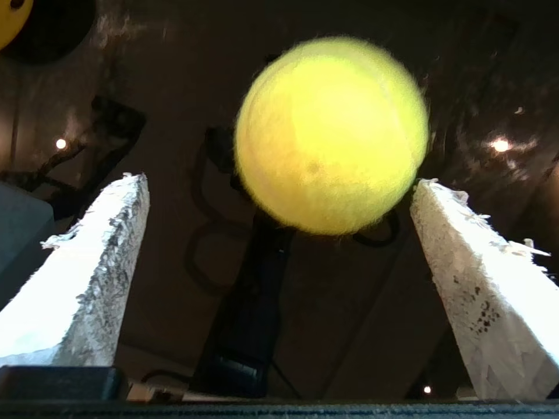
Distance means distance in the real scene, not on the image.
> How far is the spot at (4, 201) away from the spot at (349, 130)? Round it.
~18 cm.
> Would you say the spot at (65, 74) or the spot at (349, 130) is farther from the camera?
The spot at (65, 74).
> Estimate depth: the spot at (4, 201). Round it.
~19 cm.
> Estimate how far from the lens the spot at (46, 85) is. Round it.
~17 cm.
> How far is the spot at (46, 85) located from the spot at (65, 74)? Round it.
~1 cm.
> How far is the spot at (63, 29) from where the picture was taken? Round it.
~16 cm.
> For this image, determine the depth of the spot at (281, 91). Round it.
~11 cm.
